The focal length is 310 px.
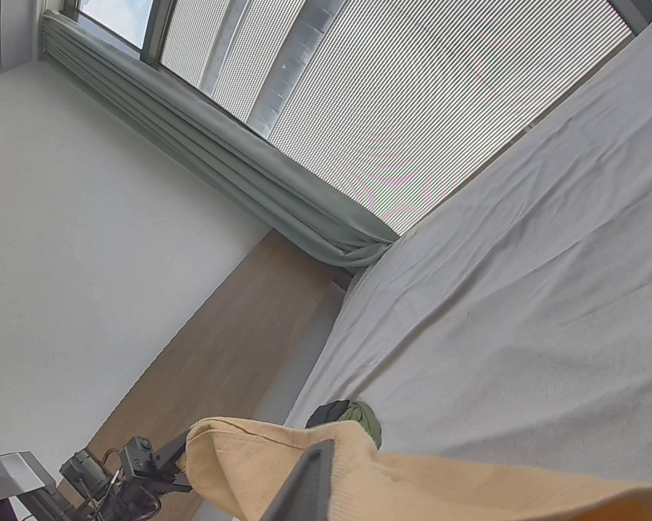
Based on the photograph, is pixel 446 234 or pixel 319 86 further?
pixel 319 86

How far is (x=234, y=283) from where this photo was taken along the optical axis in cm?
129.3

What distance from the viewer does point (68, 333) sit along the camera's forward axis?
2.946ft

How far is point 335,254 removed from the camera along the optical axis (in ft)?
4.762

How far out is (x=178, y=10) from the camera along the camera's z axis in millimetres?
1228

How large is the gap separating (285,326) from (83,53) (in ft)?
6.127

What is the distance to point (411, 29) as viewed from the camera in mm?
979

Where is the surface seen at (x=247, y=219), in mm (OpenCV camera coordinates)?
(-395, -207, 1552)

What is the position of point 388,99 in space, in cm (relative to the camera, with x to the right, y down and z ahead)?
(24.3, -64.1, 116.3)

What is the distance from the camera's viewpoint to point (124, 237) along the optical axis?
120.4 cm

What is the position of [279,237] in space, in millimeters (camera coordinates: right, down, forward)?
(-229, -116, 1538)

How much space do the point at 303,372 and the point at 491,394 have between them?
938 millimetres

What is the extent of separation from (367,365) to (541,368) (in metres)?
0.500

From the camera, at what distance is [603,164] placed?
45.7cm

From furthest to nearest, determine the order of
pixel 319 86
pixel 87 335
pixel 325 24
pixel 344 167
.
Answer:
pixel 344 167 > pixel 319 86 > pixel 325 24 > pixel 87 335

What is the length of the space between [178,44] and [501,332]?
1.821 m

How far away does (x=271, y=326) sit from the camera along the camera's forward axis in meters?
1.262

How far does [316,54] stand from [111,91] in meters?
1.140

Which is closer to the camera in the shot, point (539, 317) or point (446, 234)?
point (539, 317)

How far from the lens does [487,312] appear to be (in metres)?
0.517

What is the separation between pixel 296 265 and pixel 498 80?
1151 millimetres

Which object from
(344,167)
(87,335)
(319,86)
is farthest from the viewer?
(344,167)

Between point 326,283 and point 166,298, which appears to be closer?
point 166,298
